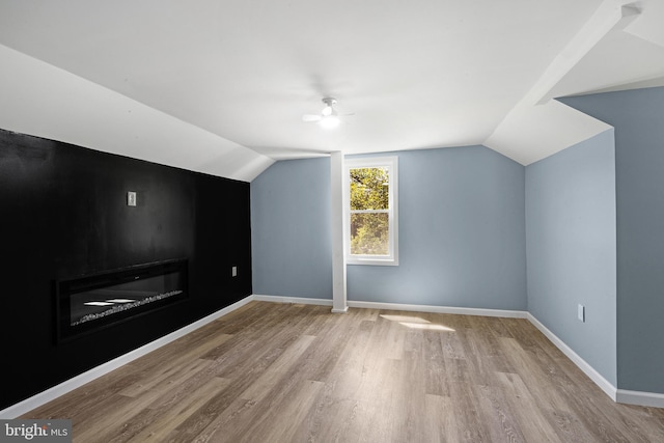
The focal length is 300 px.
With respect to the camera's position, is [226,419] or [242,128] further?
[242,128]

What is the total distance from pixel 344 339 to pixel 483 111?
8.96 ft

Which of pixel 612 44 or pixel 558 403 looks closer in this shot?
pixel 612 44

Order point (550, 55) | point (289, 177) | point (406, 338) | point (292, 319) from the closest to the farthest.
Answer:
point (550, 55) < point (406, 338) < point (292, 319) < point (289, 177)

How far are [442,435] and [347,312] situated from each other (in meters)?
2.49

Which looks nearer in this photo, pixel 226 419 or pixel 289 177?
pixel 226 419

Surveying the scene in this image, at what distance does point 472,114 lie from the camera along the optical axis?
9.37ft

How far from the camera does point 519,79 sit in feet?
6.96

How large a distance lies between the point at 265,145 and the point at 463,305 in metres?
3.44

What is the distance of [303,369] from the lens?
272 centimetres

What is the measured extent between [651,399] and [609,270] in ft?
2.99

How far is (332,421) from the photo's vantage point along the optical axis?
79.2 inches

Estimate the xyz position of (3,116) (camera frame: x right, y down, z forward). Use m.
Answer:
(-2.11, -0.67, 1.93)

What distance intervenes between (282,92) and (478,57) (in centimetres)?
134

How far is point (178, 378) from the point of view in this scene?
102 inches

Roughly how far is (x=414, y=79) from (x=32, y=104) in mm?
2531

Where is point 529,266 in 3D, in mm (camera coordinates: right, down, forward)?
(2554, 576, 3881)

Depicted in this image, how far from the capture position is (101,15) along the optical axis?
1365 mm

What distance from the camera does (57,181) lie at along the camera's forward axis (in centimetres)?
235

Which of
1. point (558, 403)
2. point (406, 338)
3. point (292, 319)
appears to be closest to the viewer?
point (558, 403)

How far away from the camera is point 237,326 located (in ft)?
12.6

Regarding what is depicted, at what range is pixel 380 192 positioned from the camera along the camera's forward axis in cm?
452

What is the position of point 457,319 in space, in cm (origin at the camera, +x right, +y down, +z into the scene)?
(166, 129, 398)
